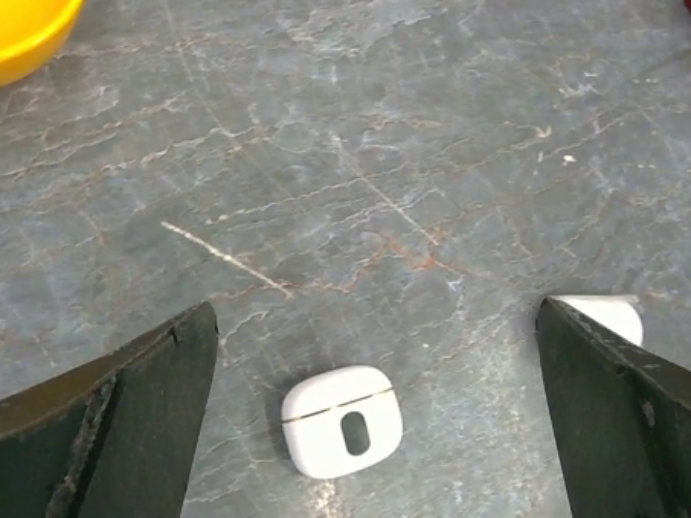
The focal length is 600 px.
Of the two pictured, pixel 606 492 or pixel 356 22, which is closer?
pixel 606 492

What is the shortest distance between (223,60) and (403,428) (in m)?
0.211

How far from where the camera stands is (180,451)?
0.127 m

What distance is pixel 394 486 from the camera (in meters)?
0.287

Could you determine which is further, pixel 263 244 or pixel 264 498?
pixel 263 244

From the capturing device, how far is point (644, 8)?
453 millimetres

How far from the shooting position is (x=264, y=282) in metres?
0.292

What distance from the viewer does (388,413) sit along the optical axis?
27.3cm

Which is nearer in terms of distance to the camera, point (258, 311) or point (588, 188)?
point (258, 311)

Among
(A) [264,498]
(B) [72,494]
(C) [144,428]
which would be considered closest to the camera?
(B) [72,494]

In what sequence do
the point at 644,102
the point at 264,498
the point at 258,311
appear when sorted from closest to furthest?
the point at 264,498, the point at 258,311, the point at 644,102

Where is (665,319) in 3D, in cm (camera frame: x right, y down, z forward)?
(20.8, 3.9, 37.4)

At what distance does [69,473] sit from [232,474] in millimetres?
193

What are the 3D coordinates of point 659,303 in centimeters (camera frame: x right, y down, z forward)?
(20.4, 2.9, 37.6)

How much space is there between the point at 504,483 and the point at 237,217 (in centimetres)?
19.3

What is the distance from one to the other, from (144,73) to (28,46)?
77mm

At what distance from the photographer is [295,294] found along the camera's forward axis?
0.970 feet

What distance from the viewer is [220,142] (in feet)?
0.994

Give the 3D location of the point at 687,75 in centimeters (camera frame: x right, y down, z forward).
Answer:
(27.0, -14.5, 45.0)

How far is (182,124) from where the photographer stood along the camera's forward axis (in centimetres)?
29.9

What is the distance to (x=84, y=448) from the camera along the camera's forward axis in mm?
88

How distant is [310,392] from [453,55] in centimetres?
23.0

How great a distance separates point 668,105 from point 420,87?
0.701 feet
